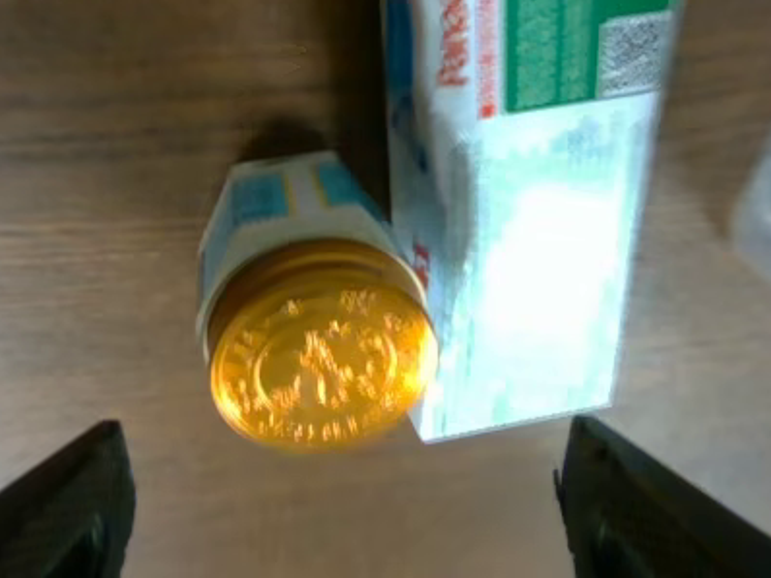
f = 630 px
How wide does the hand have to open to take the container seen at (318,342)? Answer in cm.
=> It's about 3.6 cm across.
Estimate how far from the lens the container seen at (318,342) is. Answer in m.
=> Estimated at 0.095 m.
